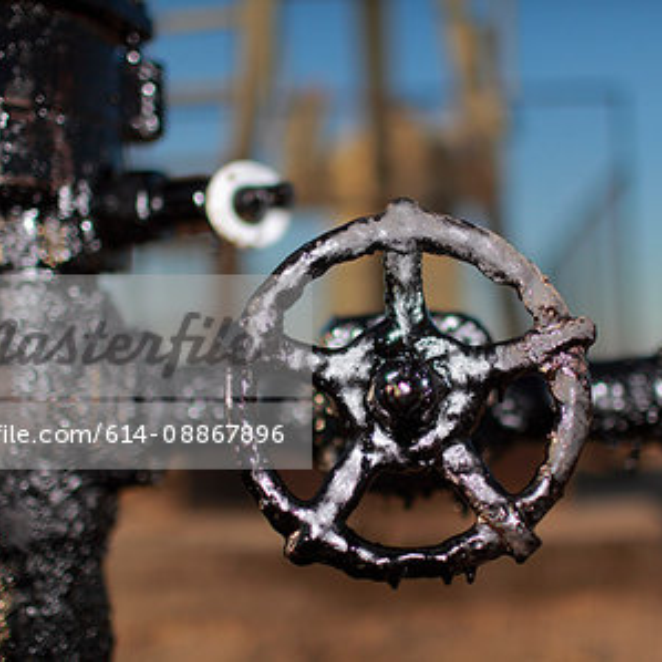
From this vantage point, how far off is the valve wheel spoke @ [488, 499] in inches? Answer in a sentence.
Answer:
The distance from the camera to the valve wheel spoke @ [488, 499] is 27.1 inches.
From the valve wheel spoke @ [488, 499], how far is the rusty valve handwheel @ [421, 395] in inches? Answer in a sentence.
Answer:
The distance of the valve wheel spoke @ [488, 499] from the rusty valve handwheel @ [421, 395] is about 2.7 inches.
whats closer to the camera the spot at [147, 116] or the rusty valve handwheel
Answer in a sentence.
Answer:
Of the two, the spot at [147, 116] and the rusty valve handwheel, the one nearest the camera is the rusty valve handwheel.
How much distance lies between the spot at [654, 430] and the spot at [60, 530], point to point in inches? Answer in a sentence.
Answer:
distance from the spot at [654, 430] to the spot at [60, 530] is roughly 14.8 inches
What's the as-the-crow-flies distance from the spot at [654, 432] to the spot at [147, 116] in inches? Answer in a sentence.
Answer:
The straight-line distance between the spot at [654, 432] and the spot at [147, 116] is 15.4 inches.
